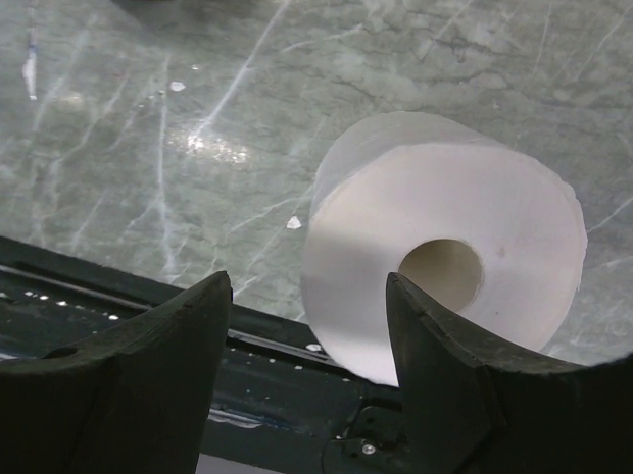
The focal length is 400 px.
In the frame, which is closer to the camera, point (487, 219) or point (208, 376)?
point (208, 376)

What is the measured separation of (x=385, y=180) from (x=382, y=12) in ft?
0.394

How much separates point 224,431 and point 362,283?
0.242m

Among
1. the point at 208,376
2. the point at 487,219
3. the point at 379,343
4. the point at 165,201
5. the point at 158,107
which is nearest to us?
the point at 208,376

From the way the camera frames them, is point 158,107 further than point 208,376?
Yes

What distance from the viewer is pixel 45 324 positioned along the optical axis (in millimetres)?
302

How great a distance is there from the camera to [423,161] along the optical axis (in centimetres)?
13.9

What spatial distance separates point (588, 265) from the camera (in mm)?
258

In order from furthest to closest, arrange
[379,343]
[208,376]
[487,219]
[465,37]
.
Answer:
[465,37]
[379,343]
[487,219]
[208,376]

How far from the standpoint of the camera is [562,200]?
0.140m

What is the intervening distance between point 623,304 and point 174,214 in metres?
0.308

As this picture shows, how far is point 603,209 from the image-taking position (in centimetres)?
24.3

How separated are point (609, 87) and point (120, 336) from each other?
26.3 centimetres

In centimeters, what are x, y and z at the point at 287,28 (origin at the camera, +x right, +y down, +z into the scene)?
(-1.6, -11.3, 21.5)

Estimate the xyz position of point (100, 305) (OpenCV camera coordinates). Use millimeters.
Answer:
(-159, 51, 297)

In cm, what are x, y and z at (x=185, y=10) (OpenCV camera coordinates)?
(-7.1, -12.3, 21.5)

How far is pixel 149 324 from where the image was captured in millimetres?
93

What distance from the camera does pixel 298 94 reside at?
0.749ft

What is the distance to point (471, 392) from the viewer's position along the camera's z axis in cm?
6.4

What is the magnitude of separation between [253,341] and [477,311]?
189mm

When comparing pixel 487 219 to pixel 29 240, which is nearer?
pixel 487 219

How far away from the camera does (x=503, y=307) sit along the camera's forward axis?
0.159 meters

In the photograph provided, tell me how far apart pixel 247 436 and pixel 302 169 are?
22.7 centimetres
